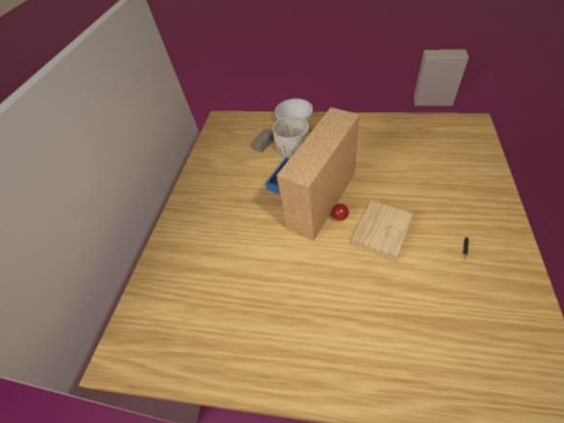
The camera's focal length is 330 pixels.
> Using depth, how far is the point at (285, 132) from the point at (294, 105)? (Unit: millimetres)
126 millimetres.
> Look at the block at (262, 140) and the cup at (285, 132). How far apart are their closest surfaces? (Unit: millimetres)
25 millimetres.
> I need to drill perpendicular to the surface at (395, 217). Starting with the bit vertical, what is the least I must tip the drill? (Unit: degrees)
0 deg.
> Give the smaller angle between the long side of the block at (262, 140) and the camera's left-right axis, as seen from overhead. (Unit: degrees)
57 deg.
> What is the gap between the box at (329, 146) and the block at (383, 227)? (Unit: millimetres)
74 millimetres.
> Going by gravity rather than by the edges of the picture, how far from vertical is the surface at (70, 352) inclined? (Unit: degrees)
0 deg.
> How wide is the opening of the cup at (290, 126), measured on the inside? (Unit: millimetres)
87 millimetres.
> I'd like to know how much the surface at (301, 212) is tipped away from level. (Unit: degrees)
90 deg.
